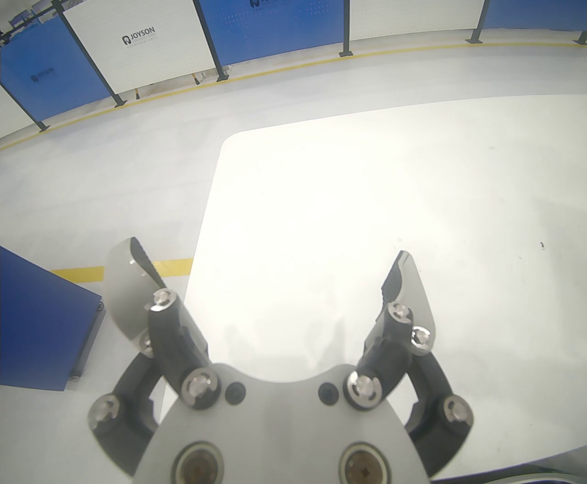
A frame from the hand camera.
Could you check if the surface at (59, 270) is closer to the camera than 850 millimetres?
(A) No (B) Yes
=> (A)
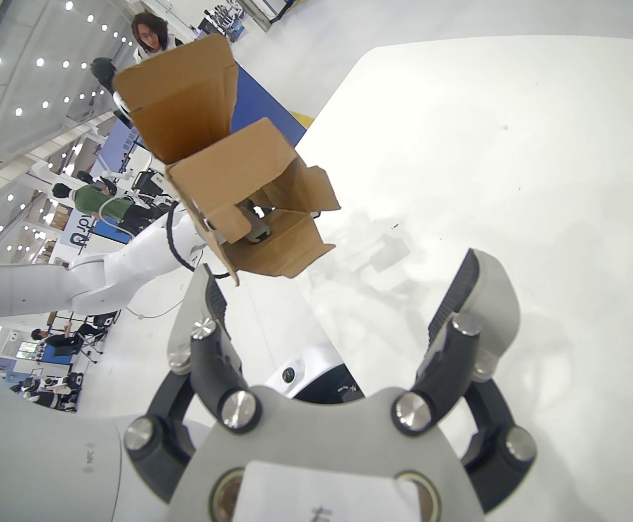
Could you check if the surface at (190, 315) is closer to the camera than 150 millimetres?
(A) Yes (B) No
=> (A)
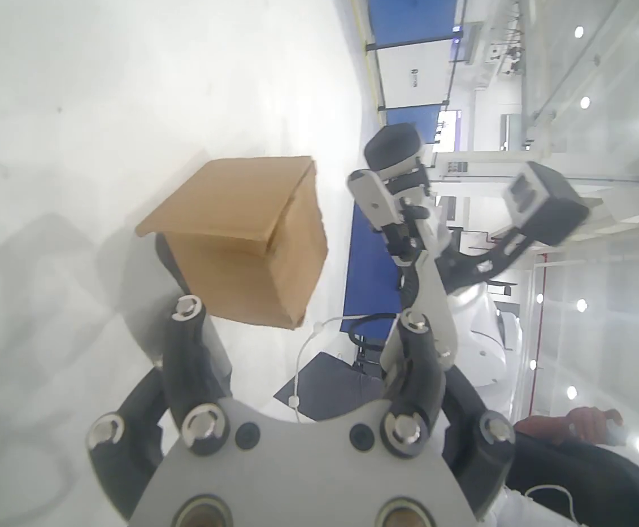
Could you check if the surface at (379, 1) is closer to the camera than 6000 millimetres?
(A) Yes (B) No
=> (A)
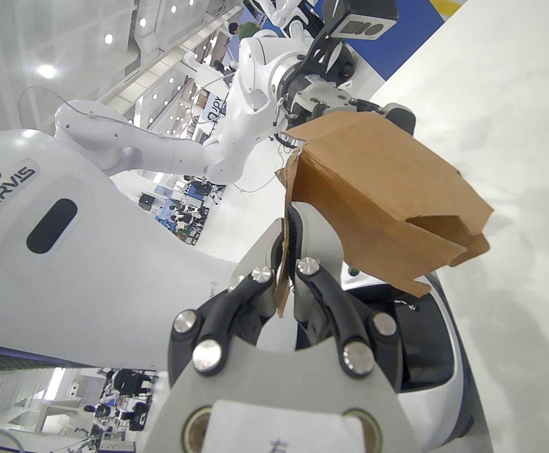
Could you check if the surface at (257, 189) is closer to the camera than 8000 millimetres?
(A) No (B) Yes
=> (B)
